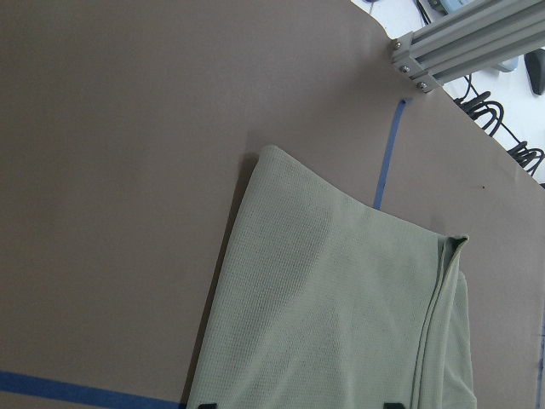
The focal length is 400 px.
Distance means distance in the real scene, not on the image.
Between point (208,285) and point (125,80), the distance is 15.4 centimeters.
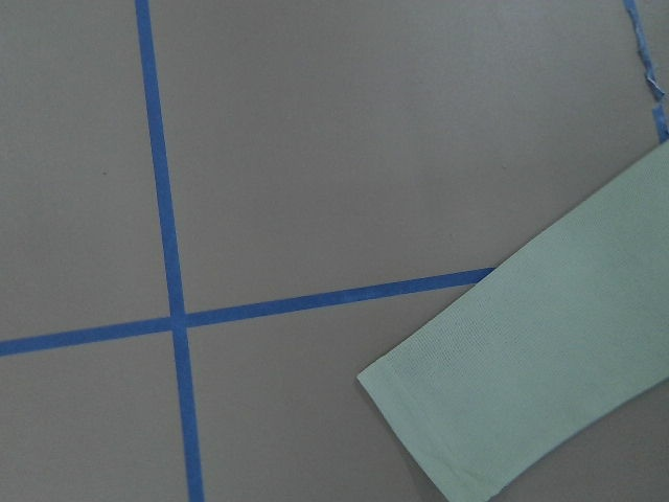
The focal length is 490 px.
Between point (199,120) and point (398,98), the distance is 15.2 centimeters.
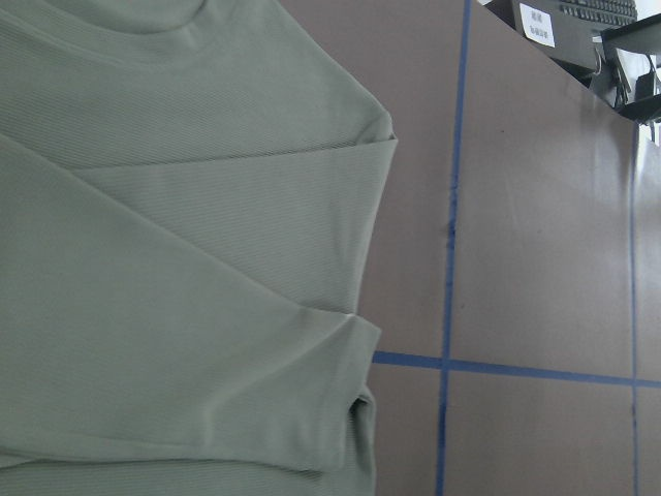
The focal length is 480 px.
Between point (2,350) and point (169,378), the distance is 9.0 centimeters.
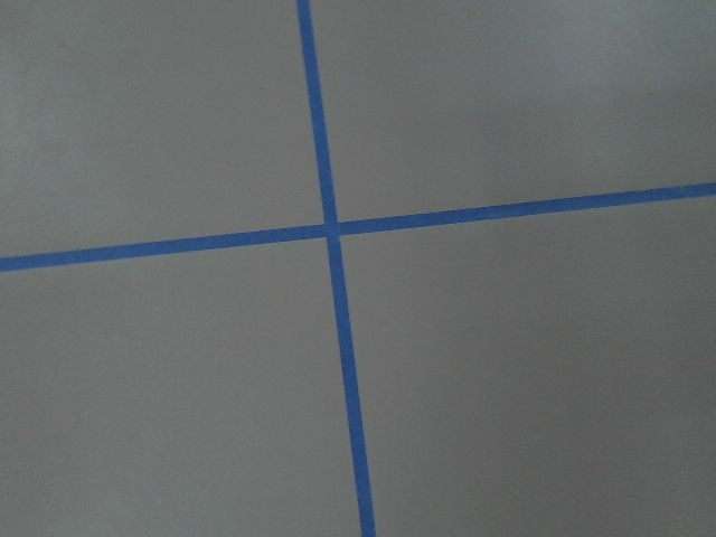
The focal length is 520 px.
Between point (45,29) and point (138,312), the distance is 22.6 centimeters.
